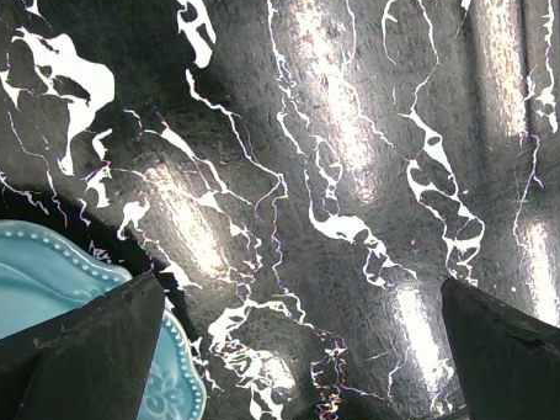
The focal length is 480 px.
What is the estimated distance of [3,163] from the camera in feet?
0.68

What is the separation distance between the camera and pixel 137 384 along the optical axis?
0.414 feet

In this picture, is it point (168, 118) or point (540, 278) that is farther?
point (540, 278)

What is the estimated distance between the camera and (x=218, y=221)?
235mm

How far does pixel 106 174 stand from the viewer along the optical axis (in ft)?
0.71

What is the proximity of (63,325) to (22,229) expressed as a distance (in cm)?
11.3

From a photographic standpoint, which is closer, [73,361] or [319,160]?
[73,361]

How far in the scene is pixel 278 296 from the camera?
259mm

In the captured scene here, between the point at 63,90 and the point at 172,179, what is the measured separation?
0.185 ft

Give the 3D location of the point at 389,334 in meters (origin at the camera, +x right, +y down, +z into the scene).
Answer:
(0.067, 0.076, 0.286)

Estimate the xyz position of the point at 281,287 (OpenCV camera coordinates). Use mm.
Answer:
(1, 42, 257)

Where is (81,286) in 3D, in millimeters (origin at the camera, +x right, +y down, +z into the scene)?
(-85, 33, 212)

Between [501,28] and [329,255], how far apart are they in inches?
5.52

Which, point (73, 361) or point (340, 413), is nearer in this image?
point (73, 361)

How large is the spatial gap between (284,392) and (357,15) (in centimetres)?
21.2

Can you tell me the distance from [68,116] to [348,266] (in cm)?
15.4

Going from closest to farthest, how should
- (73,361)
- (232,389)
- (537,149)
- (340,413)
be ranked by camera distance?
(73,361), (537,149), (232,389), (340,413)

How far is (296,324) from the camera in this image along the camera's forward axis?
0.881ft

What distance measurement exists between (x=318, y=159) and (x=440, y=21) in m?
0.08

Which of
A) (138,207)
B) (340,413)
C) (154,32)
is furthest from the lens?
(340,413)

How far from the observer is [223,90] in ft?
0.69

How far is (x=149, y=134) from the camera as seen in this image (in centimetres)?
21.3

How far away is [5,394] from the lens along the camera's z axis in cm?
7.2
